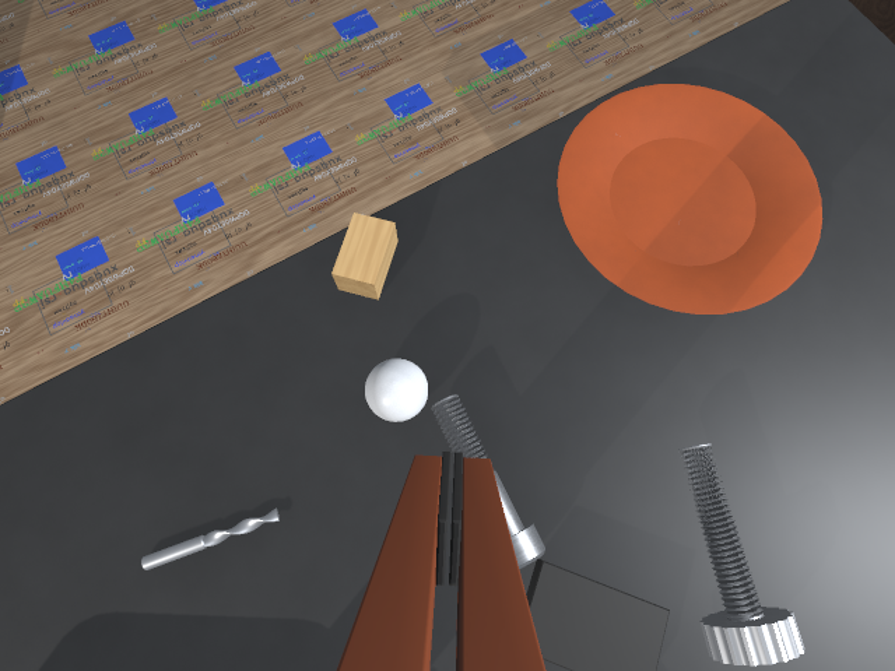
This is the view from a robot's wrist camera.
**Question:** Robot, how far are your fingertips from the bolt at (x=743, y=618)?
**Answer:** Approx. 11.5 in

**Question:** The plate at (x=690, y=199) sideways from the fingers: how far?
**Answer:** Right by 6.6 in

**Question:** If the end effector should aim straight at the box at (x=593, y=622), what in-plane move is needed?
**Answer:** Right by 3.0 in, down by 8.4 in

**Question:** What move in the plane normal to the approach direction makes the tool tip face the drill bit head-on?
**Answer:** Left by 6.0 in, down by 7.5 in

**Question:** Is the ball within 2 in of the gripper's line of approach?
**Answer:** No

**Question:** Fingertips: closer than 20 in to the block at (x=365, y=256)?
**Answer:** Yes

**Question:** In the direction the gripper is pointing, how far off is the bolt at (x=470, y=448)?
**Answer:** Approx. 8.1 in

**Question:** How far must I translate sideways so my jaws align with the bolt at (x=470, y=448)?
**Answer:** Right by 0.2 in

